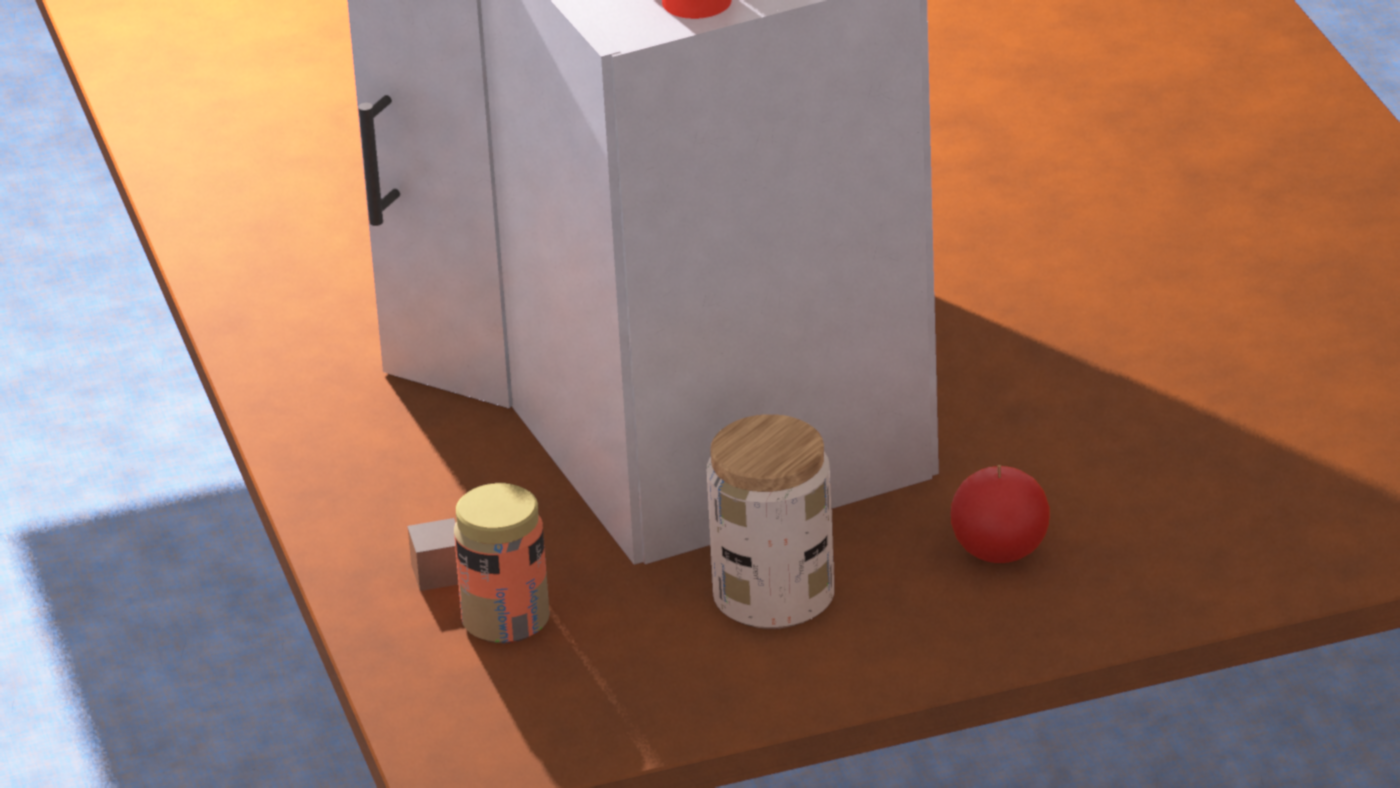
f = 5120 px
How far does the camera sit from the jar @ (770, 521)? Use meters. Answer: 3.71
Taking the spot at (1033, 494) as the closer one, how much farther is the spot at (183, 459)? Use meters. Answer: 1.65
From the camera, how far is the spot at (1047, 286)? Use meters. Answer: 4.14
what is distance of the spot at (727, 399) to the camera
Use meters. Answer: 3.80
Quick check: how far is the cube @ (433, 554) from the jar @ (770, 521)? Use meters. Answer: 0.27
